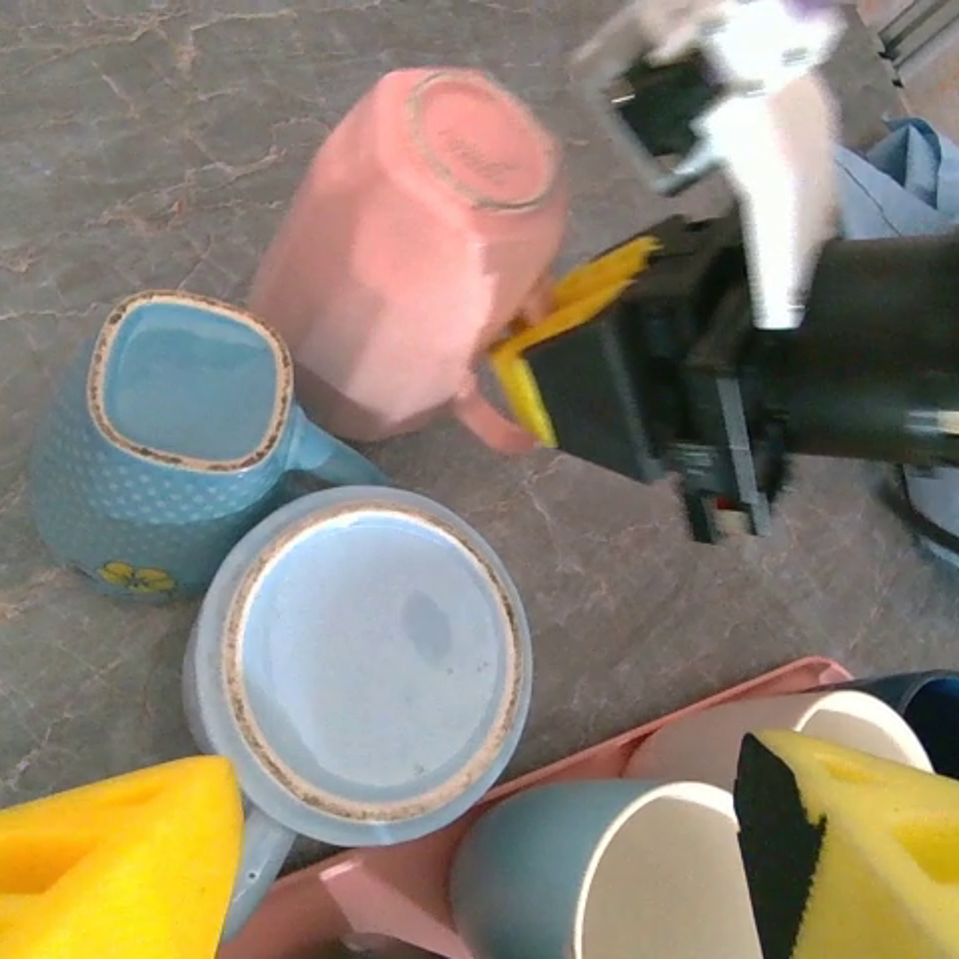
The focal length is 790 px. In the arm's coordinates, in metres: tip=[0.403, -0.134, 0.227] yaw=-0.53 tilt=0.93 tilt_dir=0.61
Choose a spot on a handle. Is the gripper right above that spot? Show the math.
Handle: at (492, 428)
Where the gripper would land: (248, 778)
Gap right in the picture ≈ 0.083 m
Gap up in the picture ≈ 0.122 m
Picture right, in the arm's axes = (cos(yaw), sin(yaw)) = (cos(-0.53), sin(-0.53)) = (0.863, -0.506)
Picture up, in the arm's axes = (-sin(yaw), cos(yaw)) = (0.506, 0.863)
Move = gap right × picture right + gap up × picture up = 0.083 × (0.863, -0.506) + 0.122 × (0.506, 0.863) = (0.133, 0.063) m
New position = tip + move = (0.403, -0.134) + (0.133, 0.063) = (0.536, -0.071) m
Distance to move = √(0.133² + 0.063²) = 0.147 m
Lined up (within 0.02 m)? 0.147 ≥ 0.02, so no
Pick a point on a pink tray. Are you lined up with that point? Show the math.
Pink tray: at (386, 890)
Where the gripper would land: (248, 778)
Gap right in the picture ≈ 0.071 m
Gap up in the picture ≈ -0.038 m
Picture right, in the arm's axes = (cos(yaw), sin(yaw)) = (cos(-0.53), sin(-0.53)) = (0.863, -0.506)
Picture up, in the arm's axes = (-sin(yaw), cos(yaw)) = (0.506, 0.863)
Move = gap right × picture right + gap up × picture up = 0.071 × (0.863, -0.506) + (-0.038) × (0.506, 0.863) = (0.042, -0.069) m
New position = tip + move = (0.403, -0.134) + (0.042, -0.069) = (0.445, -0.203) m
Distance to move = √(0.042² + (-0.069)²) = 0.081 m
Lined up (within 0.02 m)? 0.081 ≥ 0.02, so no
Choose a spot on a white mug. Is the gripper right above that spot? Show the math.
White mug: at (696, 748)
Where the gripper would land: (248, 778)
Gap right in the picture ≈ 0.176 m
Gap up in the picture ≈ 0.009 m
Picture right, in the arm's axes = (cos(yaw), sin(yaw)) = (cos(-0.53), sin(-0.53)) = (0.863, -0.506)
Picture up, in the arm's axes = (-sin(yaw), cos(yaw)) = (0.506, 0.863)
Move = gap right × picture right + gap up × picture up = 0.176 × (0.863, -0.506) + 0.009 × (0.506, 0.863) = (0.156, -0.081) m
New position = tip + move = (0.403, -0.134) + (0.156, -0.081) = (0.559, -0.215) m
Distance to move = √(0.156² + (-0.081)²) = 0.176 m
Lined up (within 0.02 m)? 0.176 ≥ 0.02, so no
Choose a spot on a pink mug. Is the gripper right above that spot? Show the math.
Pink mug: at (416, 244)
Where the gripper would land: (248, 778)
Gap right in the picture ≈ 0.021 m
Gap up in the picture ≈ 0.135 m
Picture right, in the arm's axes = (cos(yaw), sin(yaw)) = (cos(-0.53), sin(-0.53)) = (0.863, -0.506)
Picture up, in the arm's axes = (-sin(yaw), cos(yaw)) = (0.506, 0.863)
Move = gap right × picture right + gap up × picture up = 0.021 × (0.863, -0.506) + 0.135 × (0.506, 0.863) = (0.086, 0.106) m
New position = tip + move = (0.403, -0.134) + (0.086, 0.106) = (0.489, -0.028) m
Distance to move = √(0.086² + 0.106²) = 0.136 m
Lined up (within 0.02 m)? 0.136 ≥ 0.02, so no
